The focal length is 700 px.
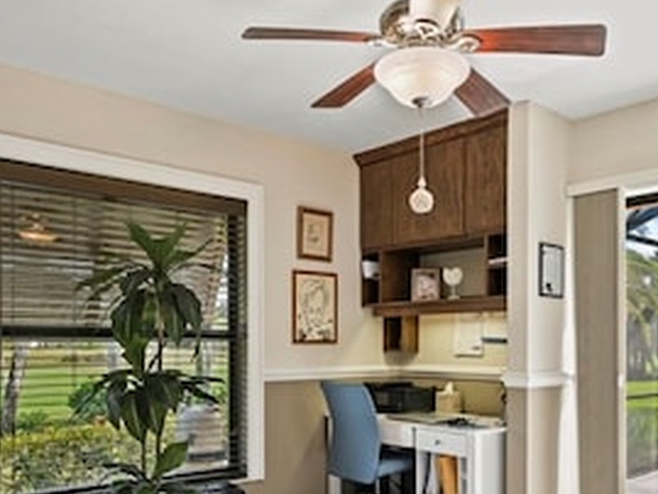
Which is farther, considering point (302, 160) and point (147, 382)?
point (302, 160)

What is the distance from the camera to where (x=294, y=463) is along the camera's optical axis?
13.7ft

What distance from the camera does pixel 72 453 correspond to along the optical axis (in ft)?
11.4

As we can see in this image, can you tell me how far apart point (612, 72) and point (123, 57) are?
220cm

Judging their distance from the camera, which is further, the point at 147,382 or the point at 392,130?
the point at 392,130

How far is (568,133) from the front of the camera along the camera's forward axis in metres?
3.92

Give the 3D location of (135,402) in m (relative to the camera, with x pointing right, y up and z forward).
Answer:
(-0.91, -0.75, 3.34)

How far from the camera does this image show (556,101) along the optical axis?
3645mm

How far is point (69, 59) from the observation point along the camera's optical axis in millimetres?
3335

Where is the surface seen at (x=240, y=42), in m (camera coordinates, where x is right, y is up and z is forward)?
(-0.35, 0.83, 3.08)

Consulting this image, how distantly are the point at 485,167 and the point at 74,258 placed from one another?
2.23 meters

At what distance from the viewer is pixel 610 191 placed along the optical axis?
3.67 meters

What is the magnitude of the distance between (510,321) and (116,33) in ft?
7.49

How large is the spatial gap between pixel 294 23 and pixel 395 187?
1758mm

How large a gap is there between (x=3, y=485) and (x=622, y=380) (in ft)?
10.2

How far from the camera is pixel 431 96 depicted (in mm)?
2395

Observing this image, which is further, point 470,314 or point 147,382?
point 470,314

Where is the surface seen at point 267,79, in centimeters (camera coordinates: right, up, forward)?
(-27, 77, 347)

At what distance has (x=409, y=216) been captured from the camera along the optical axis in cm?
438

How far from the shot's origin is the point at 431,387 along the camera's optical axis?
451cm

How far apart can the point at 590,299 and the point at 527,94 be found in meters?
1.13
